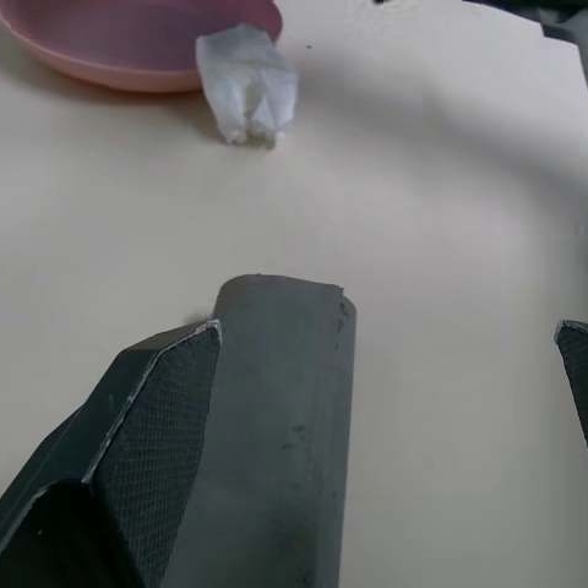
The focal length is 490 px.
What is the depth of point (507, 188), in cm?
32.2
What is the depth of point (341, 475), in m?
0.17
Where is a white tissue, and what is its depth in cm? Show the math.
Pixel: (250, 82)
Edge pixels: (232, 28), (269, 141)
Span in pixels = √((269 - 232)² + (141 - 28)²) = 119 px
Real span ≈ 7.4 cm
Distance from the camera = focal length · real span / span in pixels = 490 · 7.4 / 119 = 30.5 cm
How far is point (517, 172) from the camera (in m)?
0.34
